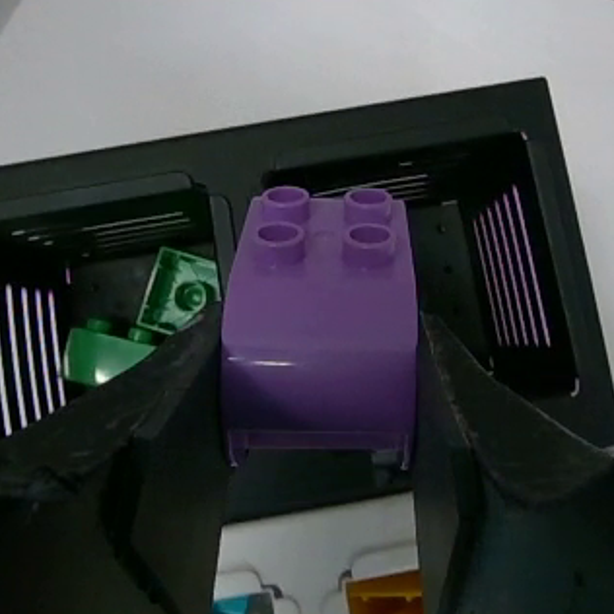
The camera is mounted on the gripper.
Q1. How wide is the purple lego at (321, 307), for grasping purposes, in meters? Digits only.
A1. 0.032

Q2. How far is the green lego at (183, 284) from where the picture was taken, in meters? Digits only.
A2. 0.294

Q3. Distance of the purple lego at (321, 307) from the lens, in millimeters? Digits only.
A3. 130

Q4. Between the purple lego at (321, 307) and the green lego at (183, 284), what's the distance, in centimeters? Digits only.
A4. 17.5

